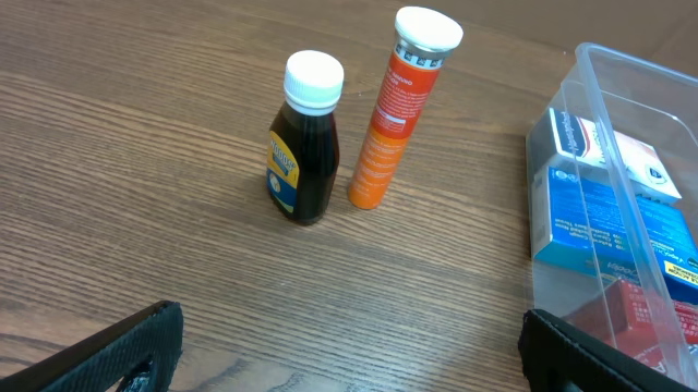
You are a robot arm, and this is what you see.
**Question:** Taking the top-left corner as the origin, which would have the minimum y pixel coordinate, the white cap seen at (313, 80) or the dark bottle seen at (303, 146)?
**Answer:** The white cap.

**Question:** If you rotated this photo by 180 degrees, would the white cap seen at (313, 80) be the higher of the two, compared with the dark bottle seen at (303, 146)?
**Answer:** No.

